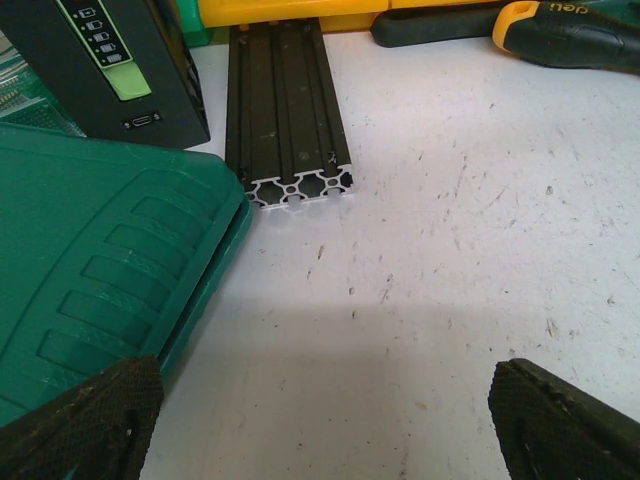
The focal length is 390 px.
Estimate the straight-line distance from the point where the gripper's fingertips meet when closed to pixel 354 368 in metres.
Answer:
0.052

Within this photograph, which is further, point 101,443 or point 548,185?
point 548,185

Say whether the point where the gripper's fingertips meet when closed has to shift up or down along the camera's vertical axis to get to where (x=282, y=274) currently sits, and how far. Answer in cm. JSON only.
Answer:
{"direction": "up", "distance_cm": 2.1}

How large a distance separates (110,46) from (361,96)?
131 millimetres

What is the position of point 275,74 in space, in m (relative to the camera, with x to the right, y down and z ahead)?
(-0.029, -0.098, 0.224)

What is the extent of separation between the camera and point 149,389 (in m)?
0.092

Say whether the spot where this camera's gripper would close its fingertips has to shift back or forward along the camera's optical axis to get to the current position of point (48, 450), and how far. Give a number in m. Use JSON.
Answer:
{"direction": "back", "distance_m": 0.034}

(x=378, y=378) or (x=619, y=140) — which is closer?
(x=378, y=378)

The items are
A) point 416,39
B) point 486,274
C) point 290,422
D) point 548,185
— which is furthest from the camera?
point 416,39

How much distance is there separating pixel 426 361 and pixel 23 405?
0.125 m

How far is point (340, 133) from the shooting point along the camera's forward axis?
0.624ft

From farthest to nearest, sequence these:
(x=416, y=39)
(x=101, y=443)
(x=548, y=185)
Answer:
(x=416, y=39)
(x=548, y=185)
(x=101, y=443)

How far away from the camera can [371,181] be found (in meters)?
0.194

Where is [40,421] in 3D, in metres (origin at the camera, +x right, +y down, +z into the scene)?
(-0.046, 0.028, 0.062)

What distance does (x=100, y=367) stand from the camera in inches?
4.53

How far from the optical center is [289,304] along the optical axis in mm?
162

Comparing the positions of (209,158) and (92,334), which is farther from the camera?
(209,158)

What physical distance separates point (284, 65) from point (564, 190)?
0.162 meters

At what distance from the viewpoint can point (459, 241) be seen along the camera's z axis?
0.555 ft

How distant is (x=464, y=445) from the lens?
4.97 inches

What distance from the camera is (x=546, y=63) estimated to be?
220 mm

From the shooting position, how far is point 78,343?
0.114m

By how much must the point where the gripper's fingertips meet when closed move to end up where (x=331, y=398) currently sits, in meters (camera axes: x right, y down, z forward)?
(0.001, 0.021, 0.044)

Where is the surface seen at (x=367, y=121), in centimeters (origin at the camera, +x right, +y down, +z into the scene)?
(2.3, -6.9, 21.9)

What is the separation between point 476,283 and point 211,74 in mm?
217

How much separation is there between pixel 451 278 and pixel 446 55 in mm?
159
